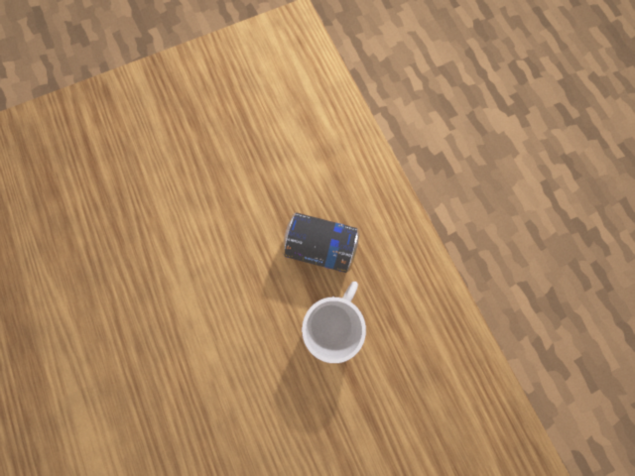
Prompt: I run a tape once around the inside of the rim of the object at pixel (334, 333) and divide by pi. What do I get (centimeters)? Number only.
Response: 7.9

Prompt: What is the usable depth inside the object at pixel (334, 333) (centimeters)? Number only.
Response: 7.5

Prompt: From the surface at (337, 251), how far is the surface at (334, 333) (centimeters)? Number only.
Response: 14.1

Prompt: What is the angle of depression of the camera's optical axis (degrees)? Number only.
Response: 79

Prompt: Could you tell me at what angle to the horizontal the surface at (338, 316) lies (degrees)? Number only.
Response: 0

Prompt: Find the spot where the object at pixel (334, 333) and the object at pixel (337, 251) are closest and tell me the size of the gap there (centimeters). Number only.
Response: 1.7

